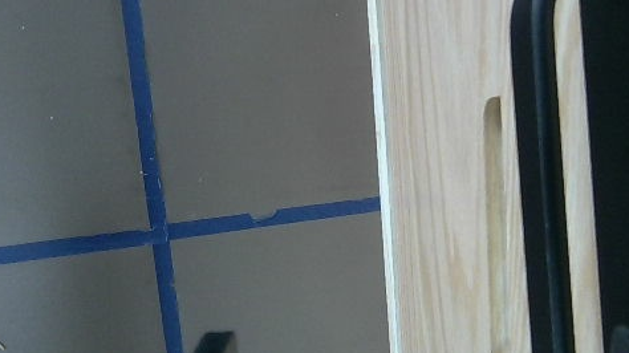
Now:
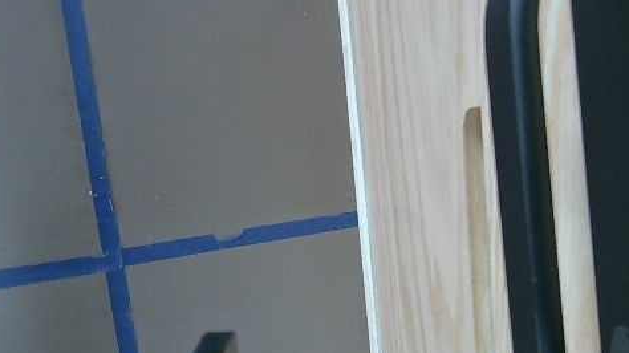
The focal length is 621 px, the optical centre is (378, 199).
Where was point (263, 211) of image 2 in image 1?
[294, 194]
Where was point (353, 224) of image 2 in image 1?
[375, 208]
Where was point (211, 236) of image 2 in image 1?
[248, 215]
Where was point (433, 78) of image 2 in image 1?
[457, 73]
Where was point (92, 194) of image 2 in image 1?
[142, 173]
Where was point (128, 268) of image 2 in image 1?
[172, 242]
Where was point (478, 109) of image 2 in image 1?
[498, 98]
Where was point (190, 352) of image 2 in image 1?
[225, 321]
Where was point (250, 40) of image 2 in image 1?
[287, 37]
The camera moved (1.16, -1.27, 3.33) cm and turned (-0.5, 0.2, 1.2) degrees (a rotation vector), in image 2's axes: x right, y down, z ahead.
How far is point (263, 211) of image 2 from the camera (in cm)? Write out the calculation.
In image 1: (294, 194)
Lens distortion: small
Corrected for the turn = (294, 194) rotated by (0.5, -0.2, -1.2) degrees = (292, 190)
Disparity in x = 292 − 263 = 29 px
Pixels from centre = 292 − 378 = -86 px
Depth = (focal length × move right − pixels from centre × move ahead) ÷ disparity = (621 × 1.16 − (-86) × 3.33) ÷ 29 = (720.36 − (-286.38)) ÷ 29 = 1006.74 ÷ 29 = 34.7 cm
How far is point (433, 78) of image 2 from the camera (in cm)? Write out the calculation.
In image 1: (457, 73)
Lens distortion: small
Corrected for the turn = (457, 73) rotated by (0.5, -0.2, -1.2) degrees = (452, 66)
Disparity in x = 452 − 433 = 19 px
Pixels from centre = 452 − 378 = 74 px
Depth = (focal length × move right − pixels from centre × move ahead) ÷ disparity = (621 × 1.16 − 74 × 3.33) ÷ 19 = (720.36 − 246.42) ÷ 19 = 473.94 ÷ 19 = 24.9 cm
